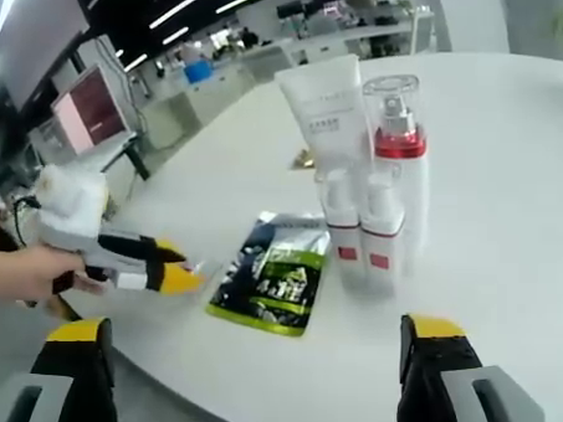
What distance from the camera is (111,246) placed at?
0.25 meters

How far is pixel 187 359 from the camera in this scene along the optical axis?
0.23 meters

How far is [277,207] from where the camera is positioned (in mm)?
371

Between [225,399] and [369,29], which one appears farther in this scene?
[369,29]

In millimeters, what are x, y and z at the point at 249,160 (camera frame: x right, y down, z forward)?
(-65, -102, 524)

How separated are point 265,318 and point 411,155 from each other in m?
0.19

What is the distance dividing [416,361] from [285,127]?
1.925 feet

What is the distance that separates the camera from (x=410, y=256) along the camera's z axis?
218mm

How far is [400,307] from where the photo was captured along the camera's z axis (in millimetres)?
201

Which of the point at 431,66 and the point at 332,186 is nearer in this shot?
the point at 332,186

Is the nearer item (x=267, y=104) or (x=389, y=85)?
(x=389, y=85)

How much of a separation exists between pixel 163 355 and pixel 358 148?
0.28 metres

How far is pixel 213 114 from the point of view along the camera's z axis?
9.126ft

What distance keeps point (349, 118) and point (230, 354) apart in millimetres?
226

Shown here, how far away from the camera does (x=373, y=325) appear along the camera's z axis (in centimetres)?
19.9

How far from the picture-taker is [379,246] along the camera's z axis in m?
0.18

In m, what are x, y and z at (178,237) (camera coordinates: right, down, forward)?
(-0.164, 0.044, 0.399)

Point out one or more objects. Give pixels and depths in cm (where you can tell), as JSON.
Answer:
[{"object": "dark pouch", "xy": [271, 273], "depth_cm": 27.8}, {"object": "white tube", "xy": [326, 118], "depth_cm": 18.1}, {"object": "table", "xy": [532, 217]}, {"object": "red-collared pump bottle", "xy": [398, 143], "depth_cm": 16.0}]
